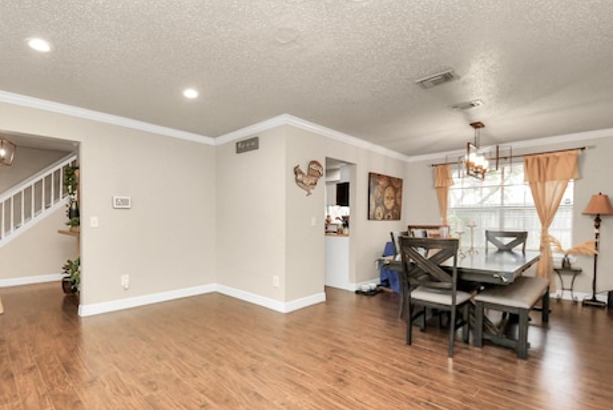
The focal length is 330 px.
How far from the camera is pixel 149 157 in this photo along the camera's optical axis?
4398 mm

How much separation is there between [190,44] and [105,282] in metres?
3.03

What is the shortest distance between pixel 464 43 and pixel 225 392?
2.98m

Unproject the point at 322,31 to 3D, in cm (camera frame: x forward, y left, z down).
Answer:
(237, -9, -117)

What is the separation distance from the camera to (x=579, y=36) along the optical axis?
2.53 m

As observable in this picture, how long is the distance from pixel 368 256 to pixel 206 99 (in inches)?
144

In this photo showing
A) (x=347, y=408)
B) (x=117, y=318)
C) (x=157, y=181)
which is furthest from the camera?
(x=157, y=181)

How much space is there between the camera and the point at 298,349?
9.65 ft

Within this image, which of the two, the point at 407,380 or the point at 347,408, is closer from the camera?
the point at 347,408

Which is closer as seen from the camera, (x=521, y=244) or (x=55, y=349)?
(x=55, y=349)

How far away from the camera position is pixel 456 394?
225 centimetres

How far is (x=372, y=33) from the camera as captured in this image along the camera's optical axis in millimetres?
2421

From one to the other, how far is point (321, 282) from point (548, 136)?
13.4 feet

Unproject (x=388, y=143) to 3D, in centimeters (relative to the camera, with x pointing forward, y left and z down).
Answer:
(573, -132, -100)

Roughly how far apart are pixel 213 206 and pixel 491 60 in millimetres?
3887

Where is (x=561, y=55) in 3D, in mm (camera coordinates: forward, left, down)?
(2792, -1918, -1121)

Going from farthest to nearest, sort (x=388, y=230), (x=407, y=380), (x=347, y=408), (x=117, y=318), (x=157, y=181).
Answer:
(x=388, y=230), (x=157, y=181), (x=117, y=318), (x=407, y=380), (x=347, y=408)

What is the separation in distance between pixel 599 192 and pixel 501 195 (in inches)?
46.1

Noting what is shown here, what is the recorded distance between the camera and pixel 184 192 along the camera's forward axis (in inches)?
188

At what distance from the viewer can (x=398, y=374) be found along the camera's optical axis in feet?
8.26

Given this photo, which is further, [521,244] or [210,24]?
[521,244]

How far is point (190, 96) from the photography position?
135 inches

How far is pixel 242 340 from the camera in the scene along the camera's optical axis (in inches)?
123
